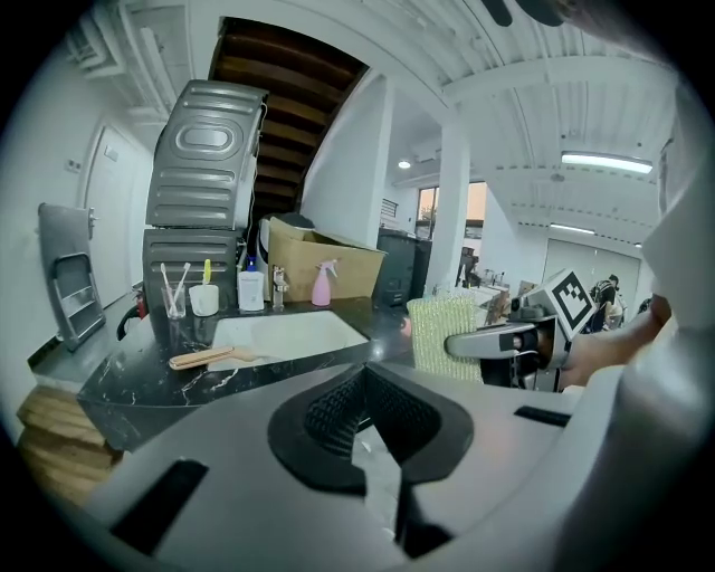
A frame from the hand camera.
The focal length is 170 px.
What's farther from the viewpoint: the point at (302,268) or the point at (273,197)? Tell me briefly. The point at (273,197), I'd say.
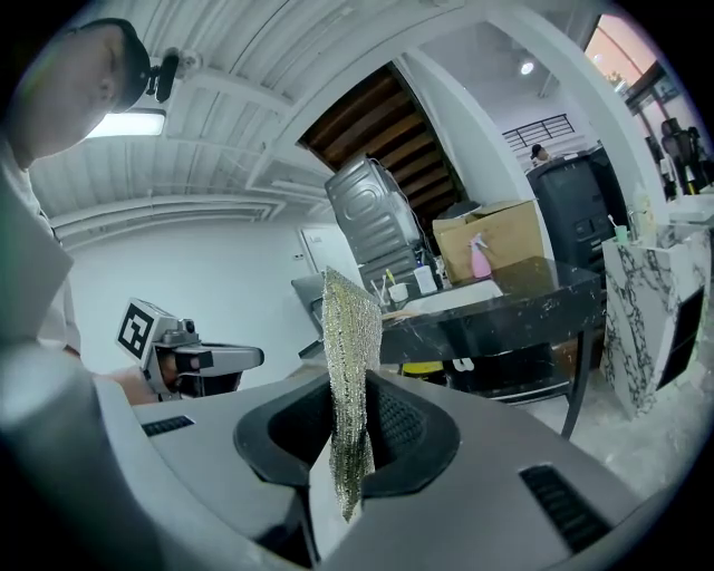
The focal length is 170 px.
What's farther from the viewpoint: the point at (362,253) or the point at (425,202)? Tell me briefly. The point at (425,202), I'd say.
